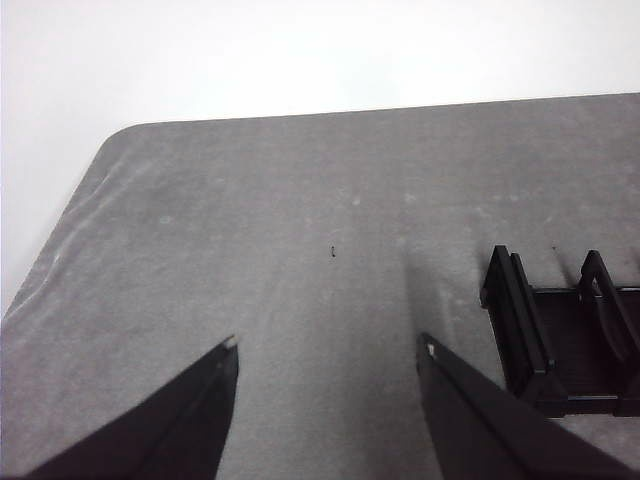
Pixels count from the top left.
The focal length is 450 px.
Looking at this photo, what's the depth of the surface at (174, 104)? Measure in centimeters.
Estimated at 70.1 centimeters.
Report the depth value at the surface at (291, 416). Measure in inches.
It's about 15.2 inches away.
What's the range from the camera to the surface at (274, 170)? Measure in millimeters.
Depth: 616 millimeters.
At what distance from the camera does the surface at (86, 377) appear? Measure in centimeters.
Roughly 42.6 centimeters.
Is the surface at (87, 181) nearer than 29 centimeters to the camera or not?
Nope.
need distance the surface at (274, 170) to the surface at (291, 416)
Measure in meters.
About 0.339 meters, straight-line.
